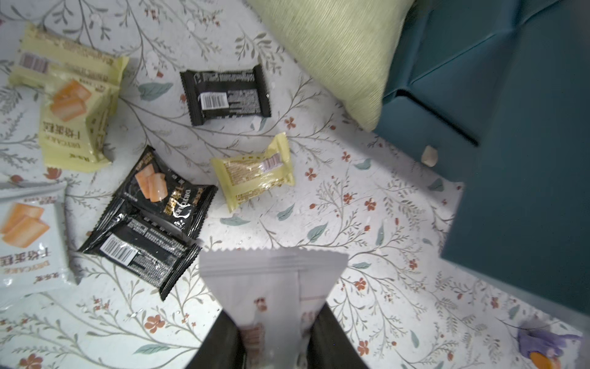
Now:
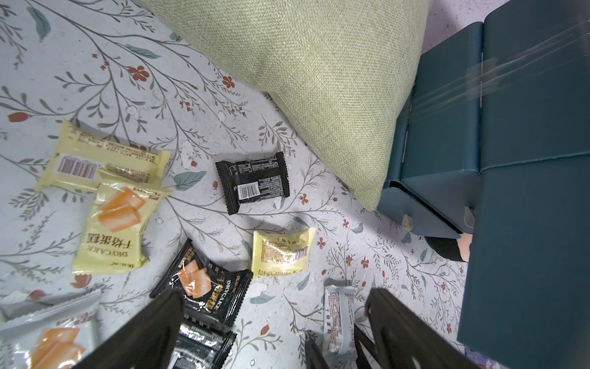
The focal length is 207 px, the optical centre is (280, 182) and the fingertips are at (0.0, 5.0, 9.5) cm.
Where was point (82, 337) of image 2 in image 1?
[46, 216]
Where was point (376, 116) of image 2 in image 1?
out of view
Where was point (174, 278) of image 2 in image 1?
[133, 181]
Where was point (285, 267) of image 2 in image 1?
[256, 184]
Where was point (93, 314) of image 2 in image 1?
[57, 200]
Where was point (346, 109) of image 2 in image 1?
out of view
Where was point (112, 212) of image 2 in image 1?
[62, 102]
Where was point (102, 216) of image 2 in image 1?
[54, 106]
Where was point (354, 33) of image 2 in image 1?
out of view
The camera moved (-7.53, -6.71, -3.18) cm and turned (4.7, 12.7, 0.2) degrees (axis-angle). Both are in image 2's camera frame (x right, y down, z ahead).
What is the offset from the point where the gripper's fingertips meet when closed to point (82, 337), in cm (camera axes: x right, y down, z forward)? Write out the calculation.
Same point in image 1: (46, 216)
Lens distortion: small
Corrected for the turn = (46, 216) rotated by (-4.7, -12.7, -0.2) degrees = (-105, 252)
Shift in x = -105 - 82 = -187 px
Pixels from centre = -105 - 280 = -385 px
Depth = (focal length · move right - pixels from centre · move ahead) / shift = (207 · (-7.53) - (-385) · (-3.18)) / (-187) = (-1558.71 - 1224.3) / (-187) = -2783.01 / (-187) = 14.9 cm
Right of the camera ≈ -14.3 cm
Down from the camera ≈ 10.5 cm
Offset = (right, down, depth) - fingertips = (-14.3, 10.5, 14.9) - (0.0, 5.0, 9.5) = (-14.3, 5.5, 5.4) cm
Between the fingers? no
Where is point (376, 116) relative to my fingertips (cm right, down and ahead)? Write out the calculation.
Same point in image 1: out of view, so can't triangulate
Depth ≈ 20.7 cm
Right of the camera ≈ 9.6 cm
Down from the camera ≈ -6.3 cm
Offset = (right, down, depth) - fingertips = (9.6, -6.3, 20.7) - (0.0, 5.0, 9.5) = (9.6, -11.3, 11.2) cm
Between the fingers? no
